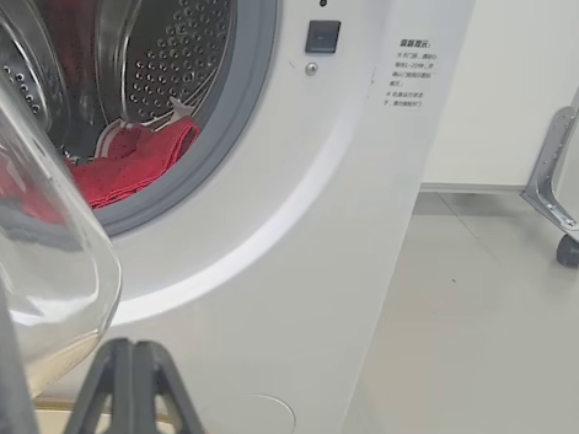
camera-to-spot at (x=397, y=167) distance ... 18 in
the spot at (x=275, y=129) z-depth ... 17 in
the spot at (x=253, y=134) camera range ... 17 in
depth of the spot at (x=425, y=307) ... 35 in
Distance (the spot at (x=425, y=307), the spot at (x=275, y=129)) ... 21 in
the spot at (x=465, y=126) camera depth ... 44 in
the spot at (x=397, y=167) → the spot at (x=212, y=382) length ... 10 in
distance camera to the spot at (x=212, y=382) ... 21 in
